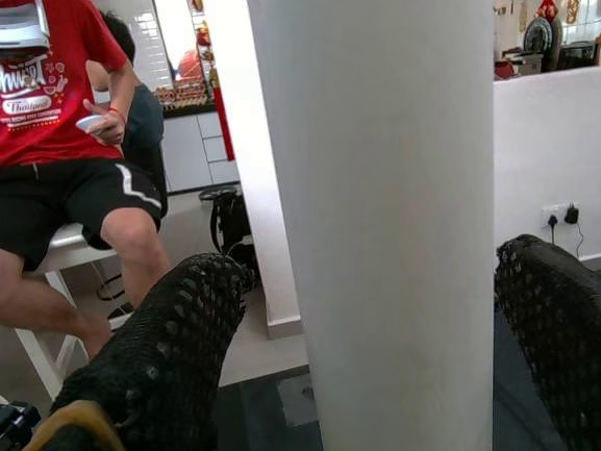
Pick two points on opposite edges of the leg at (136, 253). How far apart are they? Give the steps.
True span ≈ 9.3 cm
Opposite edges: (121, 260), (160, 243)
Span in the image = √((160 - 121)² + (260 - 243)²) = 43 px
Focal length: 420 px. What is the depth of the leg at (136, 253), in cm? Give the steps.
Distance = focal length · true span / span in the image = 420 · 9.3 / 43 = 90.8 cm
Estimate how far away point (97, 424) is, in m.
0.06
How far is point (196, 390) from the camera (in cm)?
7.3
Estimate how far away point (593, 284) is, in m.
0.07
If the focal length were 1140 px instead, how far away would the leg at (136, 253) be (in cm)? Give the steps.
Distance = focal length · true span / span in the image = 1140 · 9.3 / 43 = 246.6 cm
